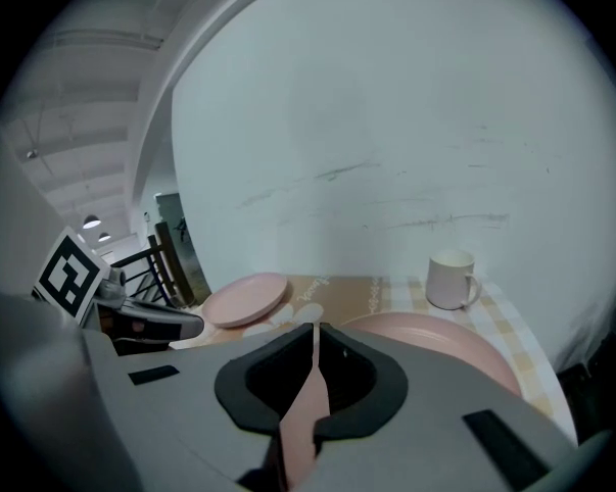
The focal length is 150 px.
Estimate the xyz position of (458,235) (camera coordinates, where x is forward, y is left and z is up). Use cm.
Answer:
(26.6, -34.2, 2.6)

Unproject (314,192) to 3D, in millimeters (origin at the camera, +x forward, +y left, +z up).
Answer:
(410, -16, 147)

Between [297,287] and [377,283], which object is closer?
[377,283]

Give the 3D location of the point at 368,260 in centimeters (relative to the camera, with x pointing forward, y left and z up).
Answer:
(39.2, -16.0, -3.9)

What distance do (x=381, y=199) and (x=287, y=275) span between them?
0.385 metres

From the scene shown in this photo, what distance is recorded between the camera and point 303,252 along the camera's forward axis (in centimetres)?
48.4

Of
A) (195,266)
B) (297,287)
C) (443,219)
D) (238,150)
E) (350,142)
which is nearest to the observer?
(443,219)

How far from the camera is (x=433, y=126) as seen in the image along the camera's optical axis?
22.5 cm

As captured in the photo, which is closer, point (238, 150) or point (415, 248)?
point (415, 248)

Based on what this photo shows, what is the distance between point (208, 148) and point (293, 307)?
2.456 feet

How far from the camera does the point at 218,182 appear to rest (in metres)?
0.593

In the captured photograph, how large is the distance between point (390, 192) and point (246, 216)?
0.490 m

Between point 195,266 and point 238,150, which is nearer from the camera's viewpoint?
point 238,150

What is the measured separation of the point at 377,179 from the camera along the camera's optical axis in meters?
0.324

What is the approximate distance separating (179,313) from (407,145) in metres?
0.499

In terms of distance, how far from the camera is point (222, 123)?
1.593ft

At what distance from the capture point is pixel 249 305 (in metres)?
0.395

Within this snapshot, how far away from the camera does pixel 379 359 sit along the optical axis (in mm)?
58

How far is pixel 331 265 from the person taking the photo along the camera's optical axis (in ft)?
1.477

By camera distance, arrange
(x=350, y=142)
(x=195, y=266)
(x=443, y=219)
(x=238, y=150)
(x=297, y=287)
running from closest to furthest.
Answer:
(x=443, y=219), (x=350, y=142), (x=297, y=287), (x=238, y=150), (x=195, y=266)

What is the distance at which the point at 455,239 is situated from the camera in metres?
0.271

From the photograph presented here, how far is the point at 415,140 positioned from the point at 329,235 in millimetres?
316

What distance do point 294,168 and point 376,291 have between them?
391mm
